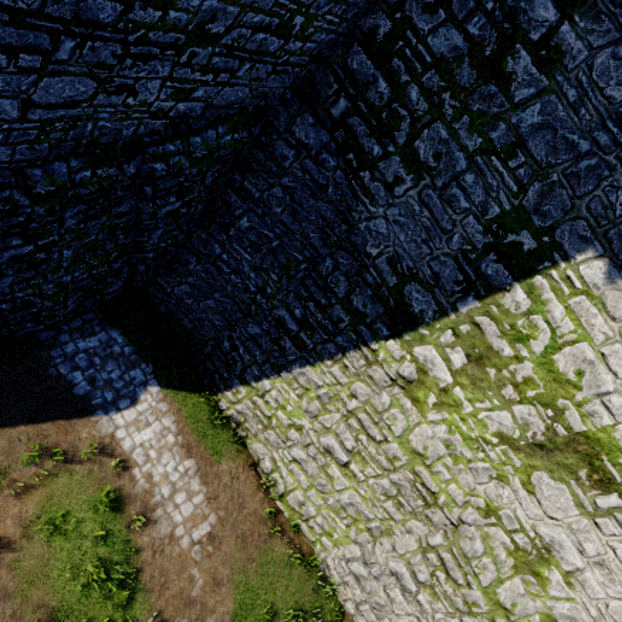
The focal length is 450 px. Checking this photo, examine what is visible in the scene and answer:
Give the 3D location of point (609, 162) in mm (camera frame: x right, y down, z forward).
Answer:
(4872, -2456, 7874)

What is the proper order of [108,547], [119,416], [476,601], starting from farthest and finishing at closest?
[476,601] > [119,416] > [108,547]

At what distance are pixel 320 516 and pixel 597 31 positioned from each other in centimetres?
1242

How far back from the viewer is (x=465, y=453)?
36.7 ft

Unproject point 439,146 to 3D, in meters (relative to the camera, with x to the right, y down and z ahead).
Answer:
(2.47, -3.22, 9.06)

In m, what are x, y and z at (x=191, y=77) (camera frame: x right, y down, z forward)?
(-1.99, -3.84, 7.21)

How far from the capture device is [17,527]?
9022 mm

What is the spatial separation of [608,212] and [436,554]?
8.93 m

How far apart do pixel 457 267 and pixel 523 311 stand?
1.50m

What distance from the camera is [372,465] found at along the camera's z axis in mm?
12053

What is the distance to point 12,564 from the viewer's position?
876cm

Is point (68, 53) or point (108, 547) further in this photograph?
point (108, 547)

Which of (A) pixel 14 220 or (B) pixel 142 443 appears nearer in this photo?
(A) pixel 14 220

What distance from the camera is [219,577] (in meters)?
11.3

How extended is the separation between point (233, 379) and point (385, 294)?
501cm

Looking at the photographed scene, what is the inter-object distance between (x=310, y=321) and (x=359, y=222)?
280 centimetres

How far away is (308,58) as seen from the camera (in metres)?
9.07

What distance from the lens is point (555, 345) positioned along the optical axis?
9.31 m

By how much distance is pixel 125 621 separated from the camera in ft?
31.6

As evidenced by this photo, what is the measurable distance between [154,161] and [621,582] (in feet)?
42.3

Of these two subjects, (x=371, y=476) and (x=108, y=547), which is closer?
(x=108, y=547)

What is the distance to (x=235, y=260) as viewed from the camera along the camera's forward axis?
11.7m

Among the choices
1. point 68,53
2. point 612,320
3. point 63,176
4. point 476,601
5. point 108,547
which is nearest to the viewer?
point 68,53
